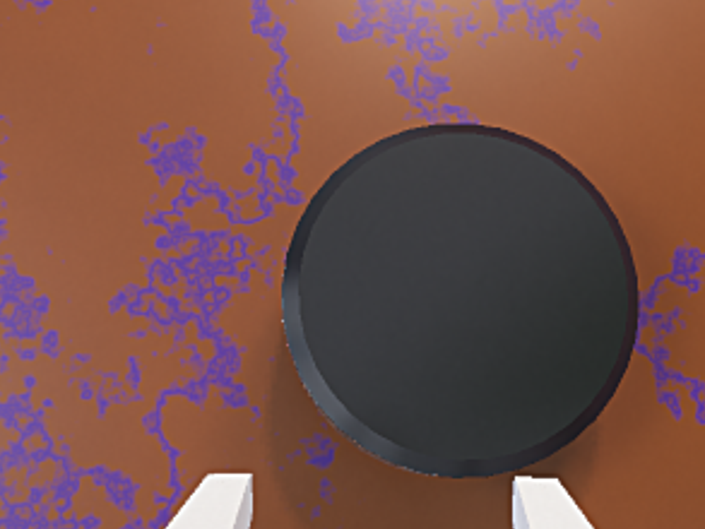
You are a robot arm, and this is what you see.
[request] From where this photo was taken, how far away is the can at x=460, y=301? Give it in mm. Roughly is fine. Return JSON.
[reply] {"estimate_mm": 217}
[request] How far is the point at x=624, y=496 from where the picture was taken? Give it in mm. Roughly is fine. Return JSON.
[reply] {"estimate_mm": 243}
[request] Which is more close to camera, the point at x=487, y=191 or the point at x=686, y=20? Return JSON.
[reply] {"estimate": "point at x=487, y=191"}
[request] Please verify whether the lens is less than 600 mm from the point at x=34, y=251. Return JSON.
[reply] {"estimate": true}
